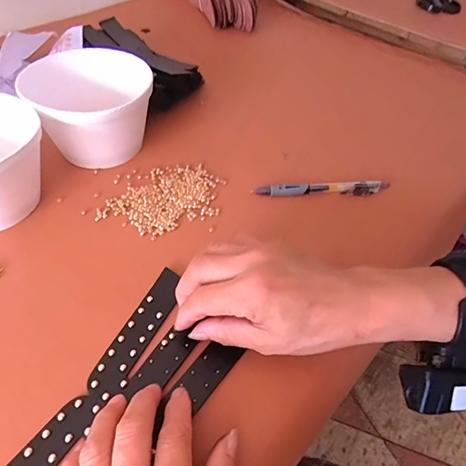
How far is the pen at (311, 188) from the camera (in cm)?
40.6
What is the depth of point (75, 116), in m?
0.38
